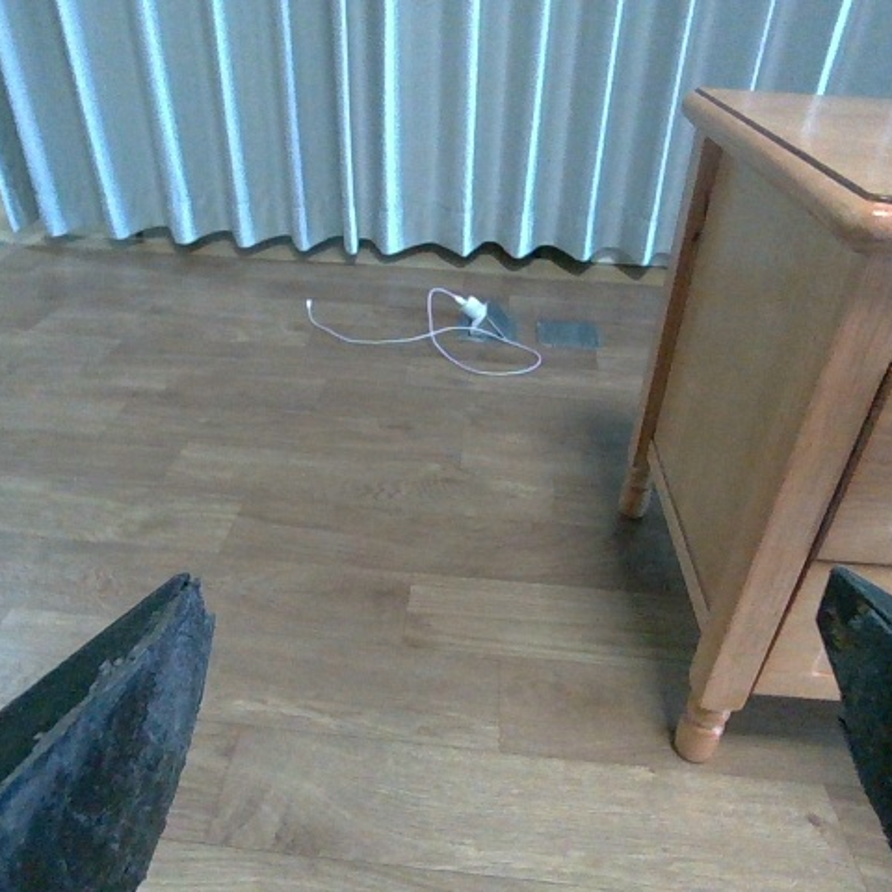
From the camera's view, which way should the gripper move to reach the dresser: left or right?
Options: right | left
right
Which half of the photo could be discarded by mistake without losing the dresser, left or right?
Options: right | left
left
